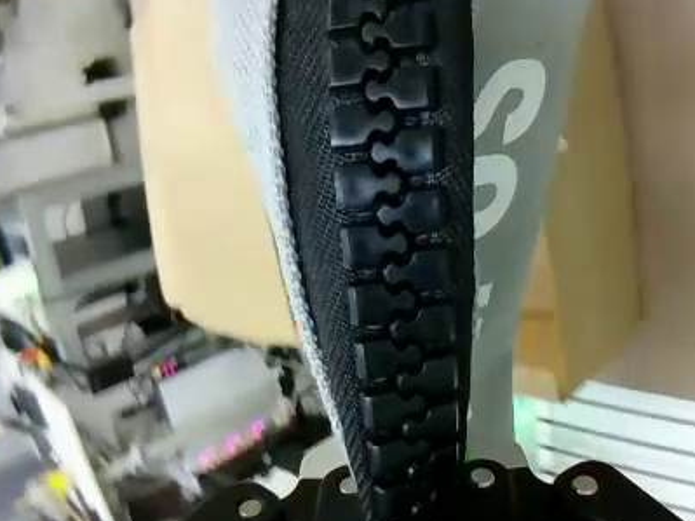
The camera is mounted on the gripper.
Question: camera to the point at [211, 180] distance pls
(in mm)
Answer: approx. 408mm

Question: What's the range from the camera to the point at [382, 199] (mm)?
Answer: approx. 75mm

Question: What is the distance between the point at [18, 453] and the point at [93, 32], measured point to point (mm)?
Answer: approx. 2298mm

Question: How far off is the point at [18, 453] from whoever took this picture (mm)?
Answer: approx. 3143mm

Question: the point at [347, 258] vs the point at [93, 32], which is further away
Answer: the point at [93, 32]

